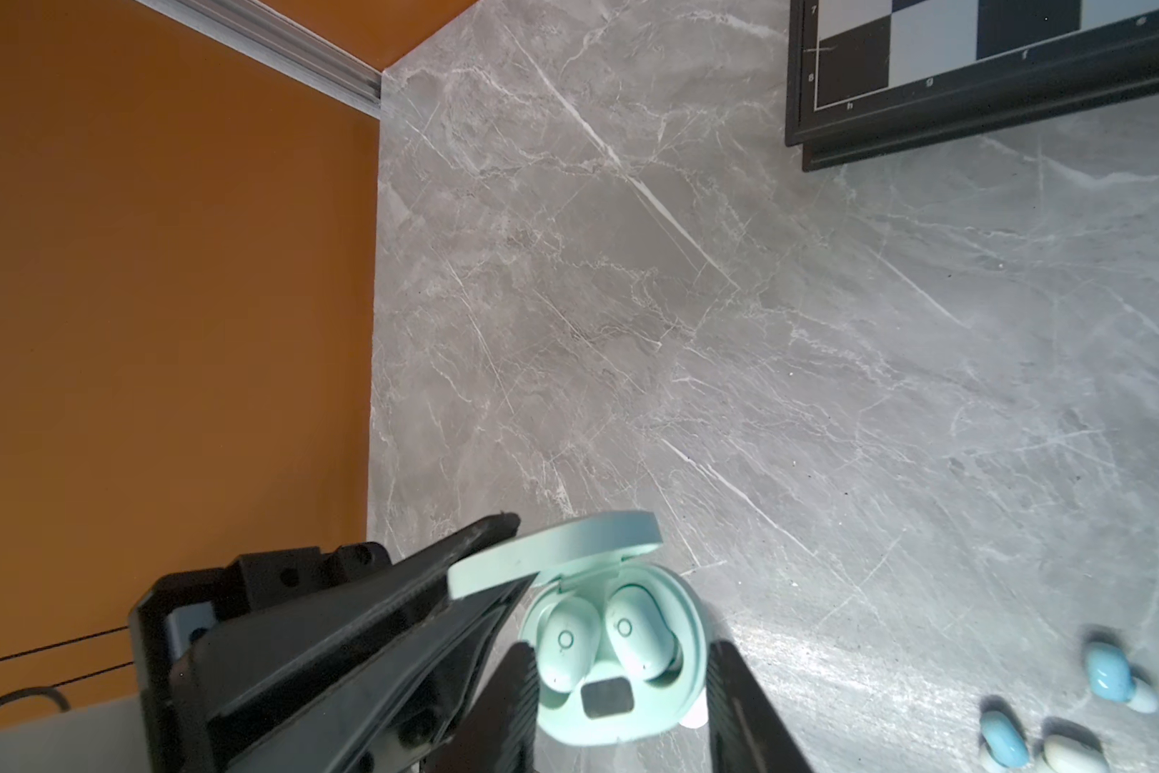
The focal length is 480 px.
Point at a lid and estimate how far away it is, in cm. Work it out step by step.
Position in the image: (591, 543)
Edges: (448, 583), (657, 525)
Size in the image = sqrt((657 - 448)^2 + (583 - 525)^2) = 217 px
Physical size ≈ 5.3 cm
Distance from the camera = focal length * physical size / size in the image = 480 * 5.3 / 217 = 11.7 cm
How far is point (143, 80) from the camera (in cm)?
49.8
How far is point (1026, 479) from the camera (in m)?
0.235
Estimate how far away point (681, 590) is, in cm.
12.8
